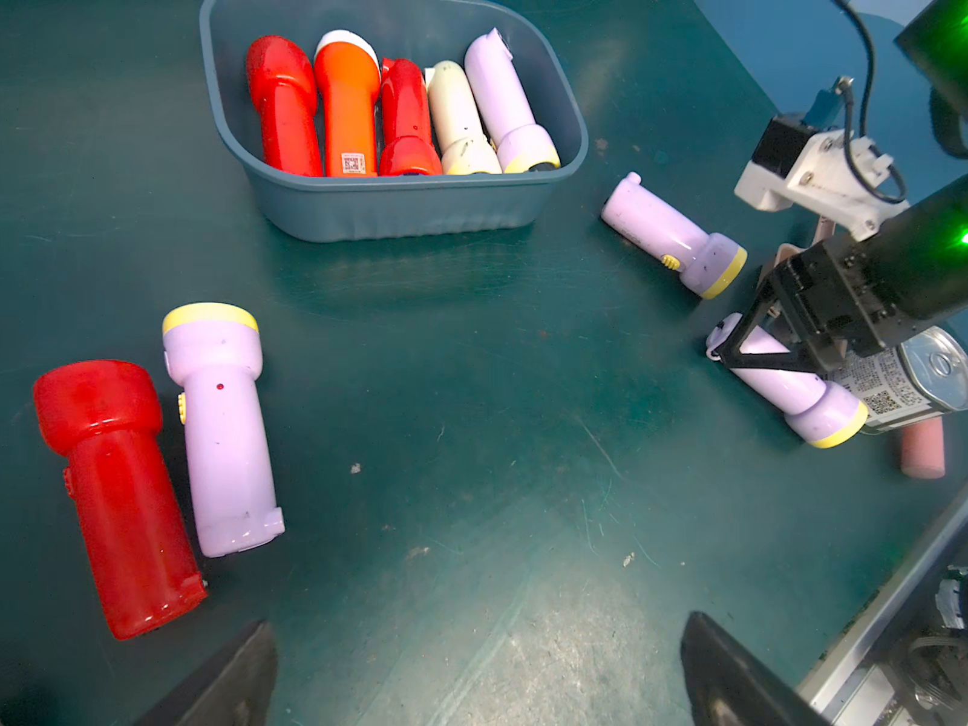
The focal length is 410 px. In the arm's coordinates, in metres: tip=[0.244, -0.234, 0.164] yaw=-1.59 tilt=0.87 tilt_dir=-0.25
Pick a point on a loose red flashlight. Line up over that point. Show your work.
Loose red flashlight: at (115, 496)
Spot straight below the gripper: (409, 572)
Gap right in the image: about -0.134 m
Gap up in the image: about 0.032 m
Image right, in the arm's axes = (cos(yaw), sin(yaw)) = (cos(-1.59), sin(-1.59)) = (-0.019, -1.000)
Image up, in the arm's axes = (-sin(yaw), cos(yaw)) = (1.000, -0.019)
Move = gap right * image right + gap up * image up = -0.134 * (-0.019, -1.000) + 0.032 * (1.000, -0.019) = (0.035, 0.133) m
Target = tip + move = (0.244, -0.234) + (0.035, 0.133) = (0.279, -0.101) m
Distance to move = sqrt(0.035^2 + 0.133^2) = 0.138 m
Lined up before the move (within 0.02 m)? 0.138 >= 0.02, so no
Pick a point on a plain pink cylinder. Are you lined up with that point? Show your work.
Plain pink cylinder: at (924, 451)
Spot straight below the gripper: (409, 572)
Gap right in the image: about 0.412 m
Gap up in the image: about 0.079 m
Image right, in the arm's axes = (cos(yaw), sin(yaw)) = (cos(-1.59), sin(-1.59)) = (-0.019, -1.000)
Image up, in the arm's axes = (-sin(yaw), cos(yaw)) = (1.000, -0.019)
Move = gap right * image right + gap up * image up = 0.412 * (-0.019, -1.000) + 0.079 * (1.000, -0.019) = (0.071, -0.414) m
Target = tip + move = (0.244, -0.234) + (0.071, -0.414) = (0.315, -0.648) m
Distance to move = sqrt(0.071^2 + (-0.414)^2) = 0.420 m
Lined up (within 0.02 m)? 0.420 >= 0.02, so no
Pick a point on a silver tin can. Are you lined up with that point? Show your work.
Silver tin can: at (921, 377)
Spot straight below the gripper: (409, 572)
Gap right in the image: about 0.361 m
Gap up in the image: about 0.120 m
Image right, in the arm's axes = (cos(yaw), sin(yaw)) = (cos(-1.59), sin(-1.59)) = (-0.019, -1.000)
Image up, in the arm's axes = (-sin(yaw), cos(yaw)) = (1.000, -0.019)
Move = gap right * image right + gap up * image up = 0.361 * (-0.019, -1.000) + 0.120 * (1.000, -0.019) = (0.113, -0.363) m
Target = tip + move = (0.244, -0.234) + (0.113, -0.363) = (0.357, -0.597) m
Distance to move = sqrt(0.113^2 + (-0.363)^2) = 0.380 m
Lined up (within 0.02 m)? 0.380 >= 0.02, so no
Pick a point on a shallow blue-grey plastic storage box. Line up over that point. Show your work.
Shallow blue-grey plastic storage box: at (398, 210)
Spot straight below the gripper: (409, 572)
Gap right in the image: about -0.023 m
Gap up in the image: about 0.199 m
Image right, in the arm's axes = (cos(yaw), sin(yaw)) = (cos(-1.59), sin(-1.59)) = (-0.019, -1.000)
Image up, in the arm's axes = (-sin(yaw), cos(yaw)) = (1.000, -0.019)
Move = gap right * image right + gap up * image up = -0.023 * (-0.019, -1.000) + 0.199 * (1.000, -0.019) = (0.199, 0.019) m
Target = tip + move = (0.244, -0.234) + (0.199, 0.019) = (0.443, -0.215) m
Distance to move = sqrt(0.199^2 + 0.019^2) = 0.200 m
Lined up before the move (within 0.02 m)? 0.200 >= 0.02, so no
